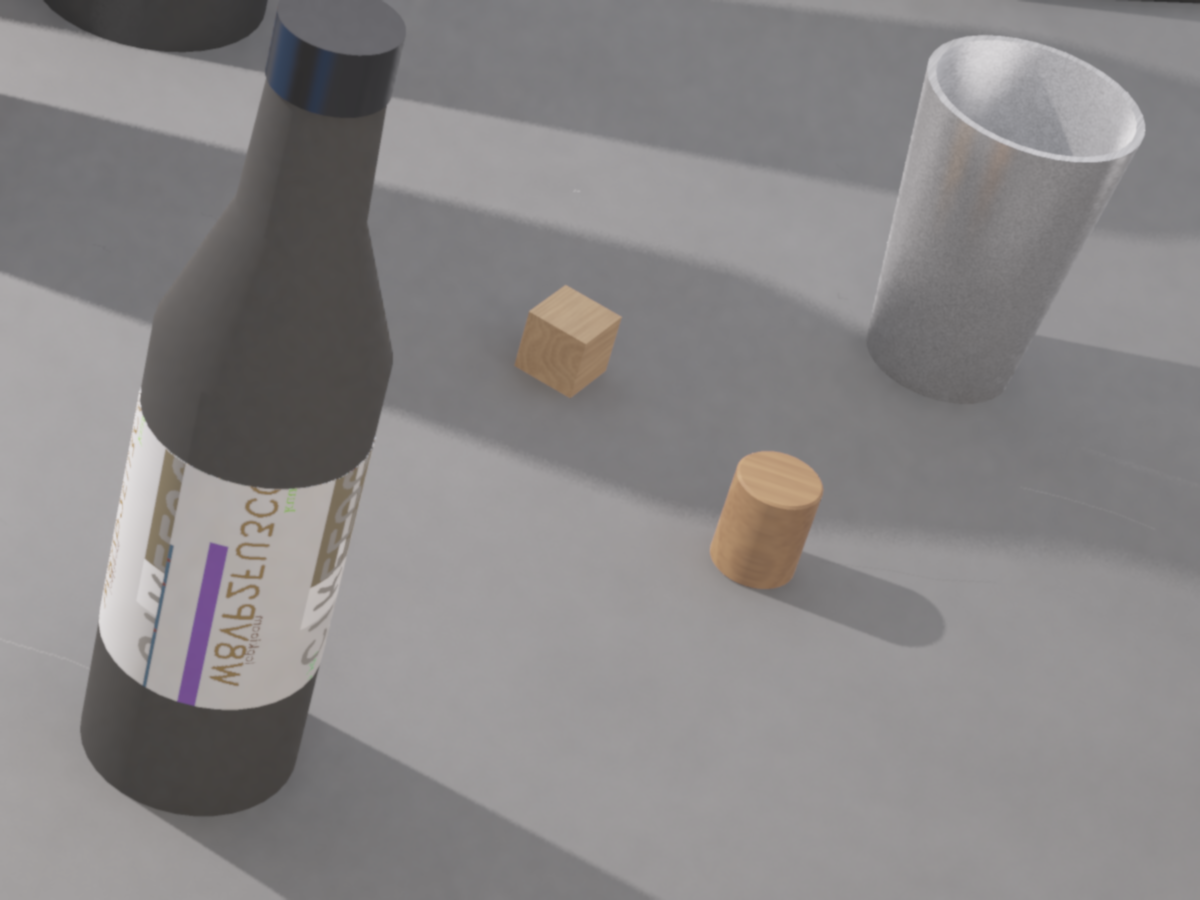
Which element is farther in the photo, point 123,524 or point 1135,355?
point 1135,355

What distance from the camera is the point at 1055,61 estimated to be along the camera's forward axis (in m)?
1.030

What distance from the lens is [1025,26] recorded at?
50.30 inches

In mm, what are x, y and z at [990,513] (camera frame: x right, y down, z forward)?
(129, 21, 1001)

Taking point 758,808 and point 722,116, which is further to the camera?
point 722,116

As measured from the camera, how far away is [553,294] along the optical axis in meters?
1.000

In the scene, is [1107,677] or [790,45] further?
[790,45]

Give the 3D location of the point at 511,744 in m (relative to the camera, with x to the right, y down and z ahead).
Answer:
(-0.025, 0.084, 0.861)

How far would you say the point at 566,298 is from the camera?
1000 mm

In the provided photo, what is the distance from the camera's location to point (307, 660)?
794 mm

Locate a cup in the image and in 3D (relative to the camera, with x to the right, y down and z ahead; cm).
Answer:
(994, 210), at (12.9, -7.8, 98.9)

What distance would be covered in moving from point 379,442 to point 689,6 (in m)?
0.338

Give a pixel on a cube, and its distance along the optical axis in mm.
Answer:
(567, 341), 986 mm

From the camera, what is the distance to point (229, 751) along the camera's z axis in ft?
2.616

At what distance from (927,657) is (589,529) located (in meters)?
0.112

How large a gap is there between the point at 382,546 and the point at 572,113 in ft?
0.905

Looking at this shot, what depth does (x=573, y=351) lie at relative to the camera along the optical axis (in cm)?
98.7

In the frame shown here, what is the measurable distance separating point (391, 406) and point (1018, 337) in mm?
219

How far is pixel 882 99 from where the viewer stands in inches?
47.25
